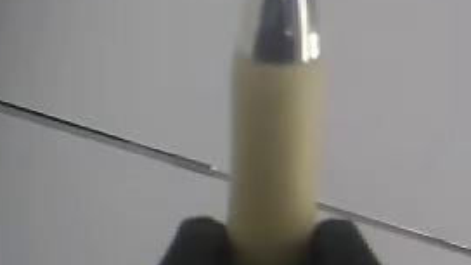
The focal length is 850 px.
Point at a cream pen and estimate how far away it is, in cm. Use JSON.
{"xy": [276, 68], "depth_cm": 9.4}
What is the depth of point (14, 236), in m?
0.942
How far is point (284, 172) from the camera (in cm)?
10.0
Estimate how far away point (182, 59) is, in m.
0.948
